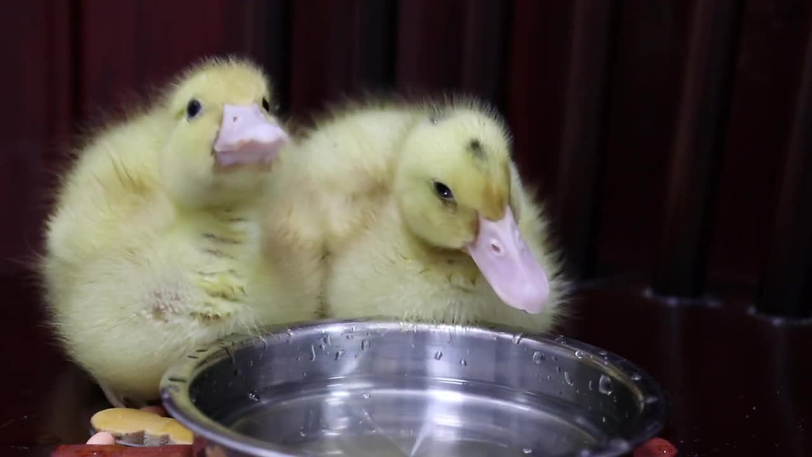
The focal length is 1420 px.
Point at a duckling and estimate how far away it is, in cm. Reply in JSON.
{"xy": [171, 233], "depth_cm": 45.5}
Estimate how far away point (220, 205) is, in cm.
45.4
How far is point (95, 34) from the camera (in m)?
0.652
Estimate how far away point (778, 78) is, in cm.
61.9
